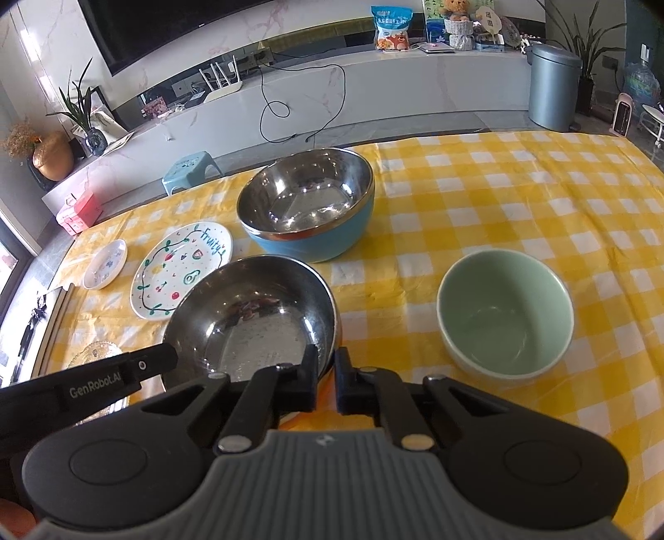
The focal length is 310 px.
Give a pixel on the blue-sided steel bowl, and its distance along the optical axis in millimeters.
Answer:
(307, 208), 296 millimeters

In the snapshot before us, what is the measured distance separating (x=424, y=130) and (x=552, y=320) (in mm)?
1236

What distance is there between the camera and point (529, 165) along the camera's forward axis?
12.70 inches

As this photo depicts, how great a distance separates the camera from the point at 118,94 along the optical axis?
50.70 inches

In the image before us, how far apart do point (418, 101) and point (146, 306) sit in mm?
1392

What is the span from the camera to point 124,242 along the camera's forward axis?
400mm

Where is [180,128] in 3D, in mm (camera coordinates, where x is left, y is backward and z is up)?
(734, -1295, 757)

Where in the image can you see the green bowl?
(504, 312)

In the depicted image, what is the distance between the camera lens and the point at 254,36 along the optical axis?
115.9 centimetres

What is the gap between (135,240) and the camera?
421 mm

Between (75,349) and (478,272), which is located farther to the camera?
(75,349)

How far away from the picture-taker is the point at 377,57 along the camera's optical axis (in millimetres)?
1105

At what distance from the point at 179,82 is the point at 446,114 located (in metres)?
1.407

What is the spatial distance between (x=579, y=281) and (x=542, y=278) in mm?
87

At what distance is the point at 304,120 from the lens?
4.302 ft

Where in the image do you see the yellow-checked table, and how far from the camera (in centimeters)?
[519, 200], 29.2 centimeters

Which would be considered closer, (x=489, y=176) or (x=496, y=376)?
(x=496, y=376)

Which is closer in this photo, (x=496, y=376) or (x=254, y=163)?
(x=496, y=376)

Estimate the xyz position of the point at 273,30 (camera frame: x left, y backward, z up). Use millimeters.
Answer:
(265, -1142, 1219)

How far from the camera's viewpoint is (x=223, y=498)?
0.039 meters
